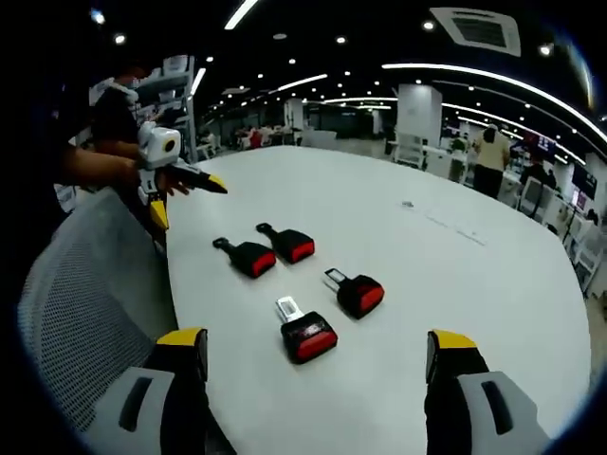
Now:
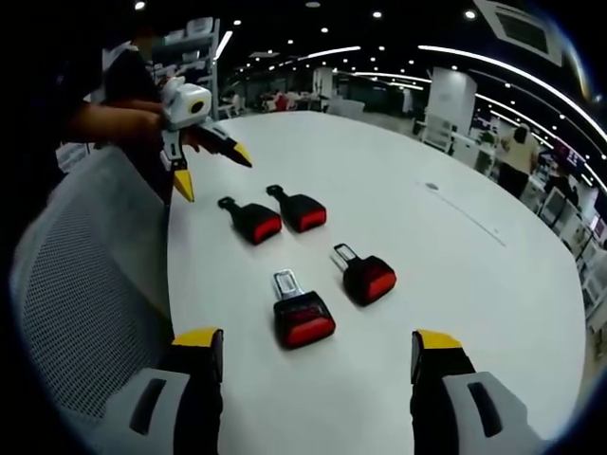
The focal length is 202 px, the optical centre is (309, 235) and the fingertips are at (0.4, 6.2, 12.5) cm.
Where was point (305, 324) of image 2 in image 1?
[311, 339]
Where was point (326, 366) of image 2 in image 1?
[332, 376]
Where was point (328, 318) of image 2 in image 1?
[330, 332]
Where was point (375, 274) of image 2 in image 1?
[364, 290]
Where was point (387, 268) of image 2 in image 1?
[375, 284]
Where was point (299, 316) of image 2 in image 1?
[304, 333]
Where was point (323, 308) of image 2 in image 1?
[325, 324]
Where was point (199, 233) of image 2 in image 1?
[199, 272]
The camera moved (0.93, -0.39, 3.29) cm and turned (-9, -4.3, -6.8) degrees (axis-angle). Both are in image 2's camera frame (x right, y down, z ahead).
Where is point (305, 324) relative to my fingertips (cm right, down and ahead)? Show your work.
In image 1: (311, 339)
Lens distortion: too large to triangulate
Depth by eye ≈ 17.0 cm
Right of the camera ≈ -0.4 cm
Down from the camera ≈ 8.0 cm
From the fingertips = (right, down, depth) − fingertips = (-0.4, 8.0, 17.0) − (0.4, 6.2, 12.5) = (-0.8, 1.8, 4.5) cm
Is that point where the fingertips would close? no
